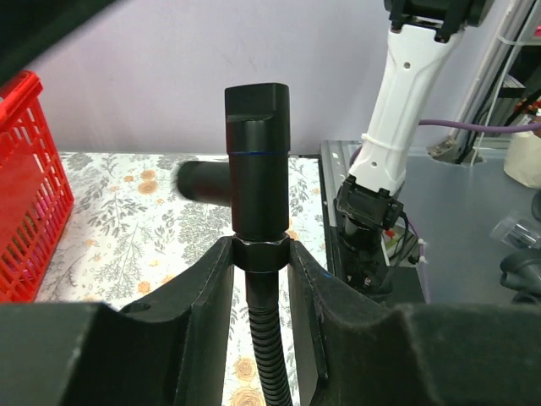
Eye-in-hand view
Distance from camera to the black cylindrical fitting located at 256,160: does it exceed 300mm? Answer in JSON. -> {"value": false}
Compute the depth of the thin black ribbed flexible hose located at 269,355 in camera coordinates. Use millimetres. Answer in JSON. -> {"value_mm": 140}
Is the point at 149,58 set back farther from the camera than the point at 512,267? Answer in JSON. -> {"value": true}
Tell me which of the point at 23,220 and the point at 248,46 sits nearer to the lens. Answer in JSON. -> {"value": "point at 23,220"}
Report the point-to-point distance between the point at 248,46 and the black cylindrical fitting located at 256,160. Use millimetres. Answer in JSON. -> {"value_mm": 572}
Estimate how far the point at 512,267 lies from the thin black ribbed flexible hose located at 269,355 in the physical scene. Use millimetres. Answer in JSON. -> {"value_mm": 482}
